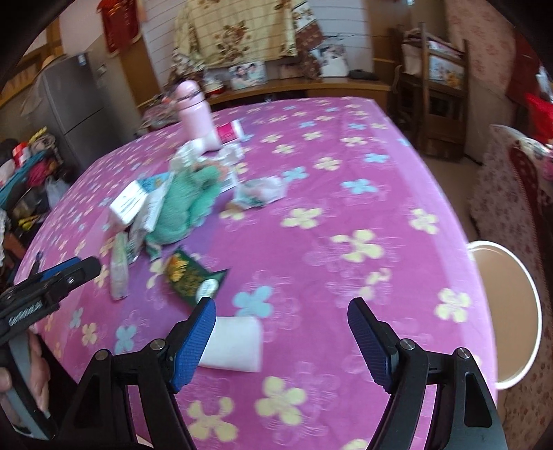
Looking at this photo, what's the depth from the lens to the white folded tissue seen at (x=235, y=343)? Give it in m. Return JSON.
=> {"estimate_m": 0.134}
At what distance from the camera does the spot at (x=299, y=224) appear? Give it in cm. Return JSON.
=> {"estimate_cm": 23.2}
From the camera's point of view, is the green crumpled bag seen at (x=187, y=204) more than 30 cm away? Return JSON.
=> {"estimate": false}
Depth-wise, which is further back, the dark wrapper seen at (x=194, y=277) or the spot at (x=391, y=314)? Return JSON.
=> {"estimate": "dark wrapper seen at (x=194, y=277)"}
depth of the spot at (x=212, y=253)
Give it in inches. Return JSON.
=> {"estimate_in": 8.9}
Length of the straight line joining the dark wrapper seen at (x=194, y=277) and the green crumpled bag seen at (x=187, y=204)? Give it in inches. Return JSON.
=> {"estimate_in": 3.5}
